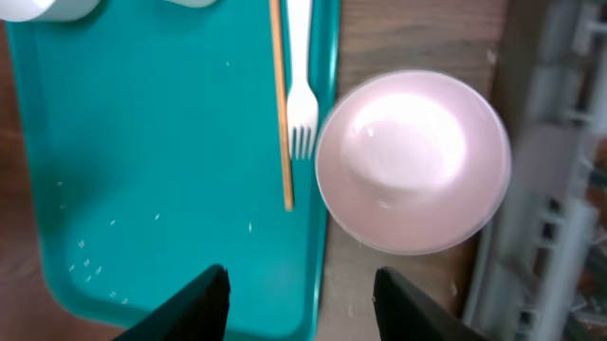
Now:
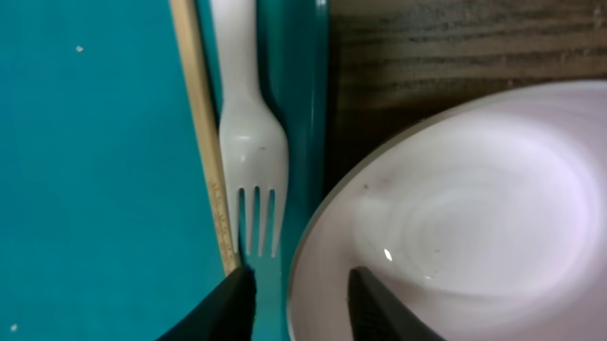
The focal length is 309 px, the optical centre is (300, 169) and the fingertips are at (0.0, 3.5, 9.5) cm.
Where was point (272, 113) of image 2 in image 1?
[312, 91]
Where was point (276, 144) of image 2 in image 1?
[312, 105]
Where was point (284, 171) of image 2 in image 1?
[315, 118]
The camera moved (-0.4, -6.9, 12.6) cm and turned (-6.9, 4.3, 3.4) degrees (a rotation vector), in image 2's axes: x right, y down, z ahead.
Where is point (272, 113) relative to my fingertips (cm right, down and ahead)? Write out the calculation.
Same point in image 1: (312, 91)
Lens distortion: small
Corrected for the turn = (312, 91) rotated by (6.9, -4.3, -3.4) degrees = (283, 50)
Parallax in y = 50 - 113 = -63 px
Pixels from centre = 50 - 169 = -119 px
Depth = (focal length * move down - pixels from centre * move ahead) / parallax = (309 * (-6.9) - (-119) * 12.6) / (-63) = (-2132.1 - (-1499.4)) / (-63) = -632.7 / (-63) = 10.0 cm
Right of the camera = (x - centre x) * depth / focal length = (272 - 300) * 10.0 / 309 = -0.9 cm
Down from the camera = (y - centre y) * depth / focal length = (113 - 169) * 10.0 / 309 = -1.8 cm
From the fingertips = (right, down, depth) - fingertips = (-0.9, -1.8, 10.0) - (0.0, 3.5, 9.5) = (-0.9, -5.3, 0.5) cm
Would closing now pinch that exact spot? no
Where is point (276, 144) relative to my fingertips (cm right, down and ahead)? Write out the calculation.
Same point in image 1: (312, 105)
Lens distortion: small
Corrected for the turn = (312, 105) rotated by (6.9, -4.3, -3.4) degrees = (284, 65)
Parallax in y = 65 - 144 = -79 px
Pixels from centre = 65 - 169 = -104 px
Depth = (focal length * move down - pixels from centre * move ahead) / parallax = (309 * (-6.9) - (-104) * 12.6) / (-79) = (-2132.1 - (-1310.4)) / (-79) = -821.7 / (-79) = 10.4 cm
Right of the camera = (x - centre x) * depth / focal length = (276 - 300) * 10.4 / 309 = -0.8 cm
Down from the camera = (y - centre y) * depth / focal length = (144 - 169) * 10.4 / 309 = -0.8 cm
From the fingertips = (right, down, depth) - fingertips = (-0.8, -0.8, 10.4) - (0.0, 3.5, 9.5) = (-0.8, -4.3, 0.9) cm
Would closing now pinch that exact spot? no
